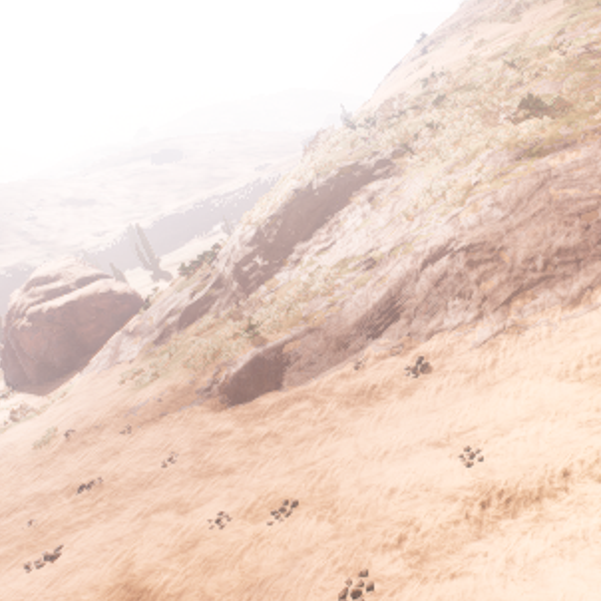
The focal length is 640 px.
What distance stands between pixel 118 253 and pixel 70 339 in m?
47.3

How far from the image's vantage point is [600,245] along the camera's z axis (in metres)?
14.2

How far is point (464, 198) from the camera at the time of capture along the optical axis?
1738cm

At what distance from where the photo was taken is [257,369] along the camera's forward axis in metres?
18.6

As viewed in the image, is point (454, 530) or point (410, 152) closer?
point (454, 530)

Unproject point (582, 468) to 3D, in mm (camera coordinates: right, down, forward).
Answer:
(4438, 2620, 9630)

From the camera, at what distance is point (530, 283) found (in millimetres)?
14649

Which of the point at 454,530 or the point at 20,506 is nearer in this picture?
the point at 454,530

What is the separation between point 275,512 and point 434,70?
21.8 m

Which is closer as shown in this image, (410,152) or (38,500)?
(38,500)

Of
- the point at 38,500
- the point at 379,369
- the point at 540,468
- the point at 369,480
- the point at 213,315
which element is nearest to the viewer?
the point at 540,468

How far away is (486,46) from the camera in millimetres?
26348

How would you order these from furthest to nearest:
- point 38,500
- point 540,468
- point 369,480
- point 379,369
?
point 38,500 > point 379,369 > point 369,480 > point 540,468

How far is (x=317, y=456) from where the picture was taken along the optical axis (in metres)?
13.9

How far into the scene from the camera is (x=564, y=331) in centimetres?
1323

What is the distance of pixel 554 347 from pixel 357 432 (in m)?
4.63

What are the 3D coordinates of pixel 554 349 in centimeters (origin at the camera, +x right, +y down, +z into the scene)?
(544, 103, 1299)

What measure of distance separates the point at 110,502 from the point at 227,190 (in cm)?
6549

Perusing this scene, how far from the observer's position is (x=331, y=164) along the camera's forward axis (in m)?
23.7

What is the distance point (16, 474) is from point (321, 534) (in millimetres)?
12622

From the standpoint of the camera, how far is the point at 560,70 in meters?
20.5

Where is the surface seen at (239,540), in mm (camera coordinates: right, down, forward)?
(-960, 4278, 12331)

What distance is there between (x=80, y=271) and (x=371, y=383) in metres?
24.2
